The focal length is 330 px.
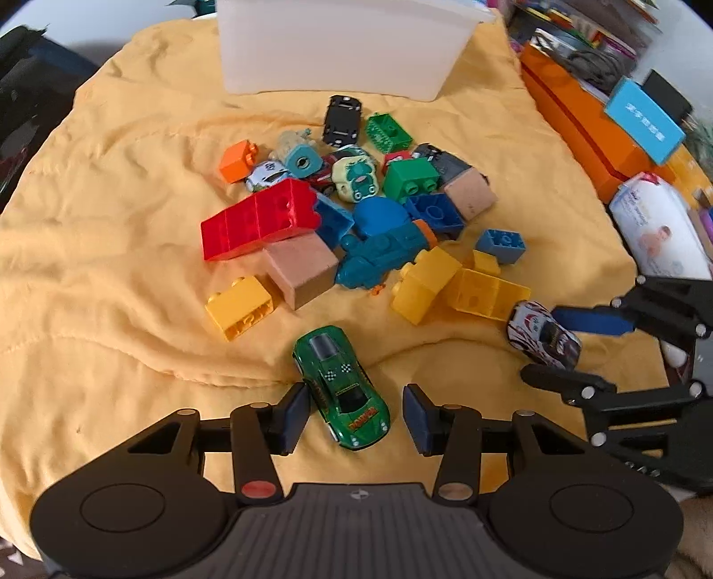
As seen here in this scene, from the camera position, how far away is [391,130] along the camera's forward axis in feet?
0.779

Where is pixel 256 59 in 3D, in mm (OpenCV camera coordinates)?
(-92, -237, 229)

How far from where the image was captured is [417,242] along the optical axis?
0.187m

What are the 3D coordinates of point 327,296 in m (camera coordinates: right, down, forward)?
(-0.016, -0.011, 0.187)

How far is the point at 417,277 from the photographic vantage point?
0.541 feet

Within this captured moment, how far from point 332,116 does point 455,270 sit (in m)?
0.169

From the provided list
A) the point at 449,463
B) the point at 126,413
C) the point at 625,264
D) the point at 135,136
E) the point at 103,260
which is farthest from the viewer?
the point at 625,264

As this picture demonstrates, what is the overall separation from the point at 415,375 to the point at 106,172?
10.81 inches

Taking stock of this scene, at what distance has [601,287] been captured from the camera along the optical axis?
23.3 centimetres

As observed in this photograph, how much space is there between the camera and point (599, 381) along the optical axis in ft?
0.428

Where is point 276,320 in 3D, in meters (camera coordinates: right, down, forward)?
(-0.043, 0.002, 0.176)

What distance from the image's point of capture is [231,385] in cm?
15.4

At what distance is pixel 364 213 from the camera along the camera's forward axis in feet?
0.687

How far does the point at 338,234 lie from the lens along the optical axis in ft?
0.612

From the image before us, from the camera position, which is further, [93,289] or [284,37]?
[284,37]

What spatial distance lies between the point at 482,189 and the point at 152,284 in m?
0.218

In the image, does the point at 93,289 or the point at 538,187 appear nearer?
the point at 93,289

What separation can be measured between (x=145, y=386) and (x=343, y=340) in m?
0.107

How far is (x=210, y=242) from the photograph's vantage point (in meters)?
0.172

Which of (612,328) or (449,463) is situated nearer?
(449,463)

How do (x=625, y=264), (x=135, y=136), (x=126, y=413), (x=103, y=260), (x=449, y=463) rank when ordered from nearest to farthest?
(x=449, y=463) < (x=126, y=413) < (x=103, y=260) < (x=135, y=136) < (x=625, y=264)

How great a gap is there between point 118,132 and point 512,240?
0.344m

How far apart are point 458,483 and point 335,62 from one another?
34.0 cm
